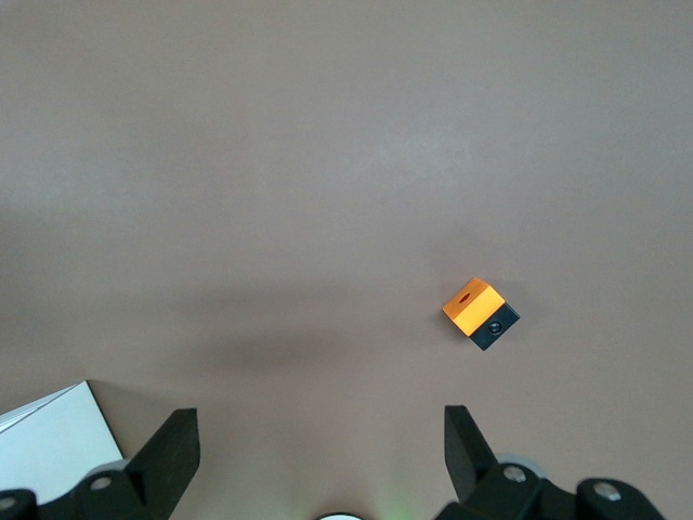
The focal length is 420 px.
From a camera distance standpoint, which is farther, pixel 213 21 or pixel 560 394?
pixel 560 394

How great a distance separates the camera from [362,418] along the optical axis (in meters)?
0.683

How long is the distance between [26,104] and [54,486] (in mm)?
549

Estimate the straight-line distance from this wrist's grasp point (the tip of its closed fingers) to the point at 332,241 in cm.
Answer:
49.3

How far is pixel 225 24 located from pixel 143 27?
122 millimetres

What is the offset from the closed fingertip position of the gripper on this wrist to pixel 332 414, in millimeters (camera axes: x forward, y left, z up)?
(519, 15, -189)

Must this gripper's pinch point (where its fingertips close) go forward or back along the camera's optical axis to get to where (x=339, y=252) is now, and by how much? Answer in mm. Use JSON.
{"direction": "forward", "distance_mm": 486}

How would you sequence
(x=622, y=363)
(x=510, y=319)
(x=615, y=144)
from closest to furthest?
(x=510, y=319) → (x=615, y=144) → (x=622, y=363)

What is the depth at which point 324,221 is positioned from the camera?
64.4 centimetres

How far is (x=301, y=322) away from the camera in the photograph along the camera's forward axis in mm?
664

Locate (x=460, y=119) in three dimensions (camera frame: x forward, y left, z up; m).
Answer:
(0.622, -0.166, 0.211)

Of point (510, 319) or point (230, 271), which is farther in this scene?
point (230, 271)

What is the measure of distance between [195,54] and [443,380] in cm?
62.8

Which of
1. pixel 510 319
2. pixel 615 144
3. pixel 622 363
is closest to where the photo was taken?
pixel 510 319

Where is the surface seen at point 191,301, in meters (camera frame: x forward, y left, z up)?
(0.661, 0.250, -0.063)

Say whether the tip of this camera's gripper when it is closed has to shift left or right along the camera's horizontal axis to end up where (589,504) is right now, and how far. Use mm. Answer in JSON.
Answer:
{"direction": "right", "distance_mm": 64}

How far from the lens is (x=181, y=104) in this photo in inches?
24.58

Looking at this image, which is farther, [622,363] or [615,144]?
[622,363]

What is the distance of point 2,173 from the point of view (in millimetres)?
639

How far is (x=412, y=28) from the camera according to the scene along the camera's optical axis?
0.606m

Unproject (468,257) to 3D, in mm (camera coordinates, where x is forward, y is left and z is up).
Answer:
(648, -184, 7)

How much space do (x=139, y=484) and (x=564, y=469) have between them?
767 millimetres

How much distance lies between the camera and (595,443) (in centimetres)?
68.5

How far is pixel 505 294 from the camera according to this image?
2.147 ft

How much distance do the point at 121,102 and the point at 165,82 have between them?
0.239 feet

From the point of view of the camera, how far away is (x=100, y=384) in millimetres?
679

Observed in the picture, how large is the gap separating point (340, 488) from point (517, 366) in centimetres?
35.5
